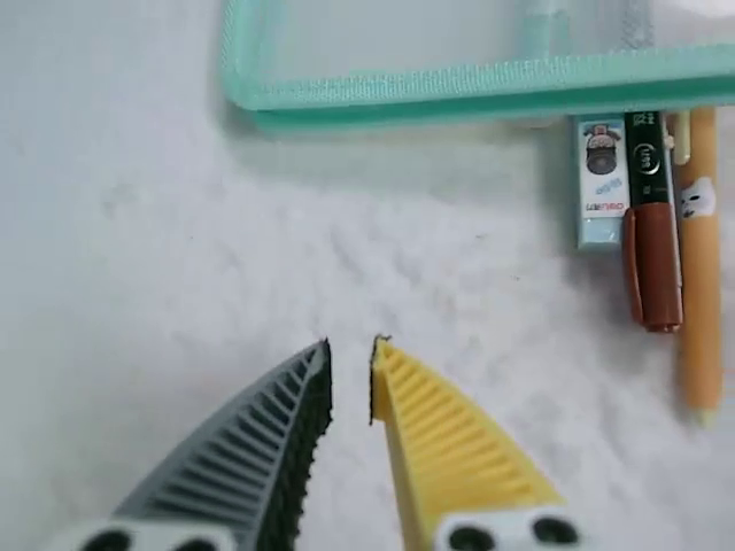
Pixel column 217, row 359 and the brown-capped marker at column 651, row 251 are 15.8 centimetres apart.
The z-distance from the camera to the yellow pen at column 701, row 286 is 17.2 centimetres.
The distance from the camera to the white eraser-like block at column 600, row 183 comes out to 17.7 centimetres.
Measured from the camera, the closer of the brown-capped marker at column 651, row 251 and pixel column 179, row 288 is the brown-capped marker at column 651, row 251.
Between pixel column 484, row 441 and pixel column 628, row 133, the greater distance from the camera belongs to pixel column 628, row 133.
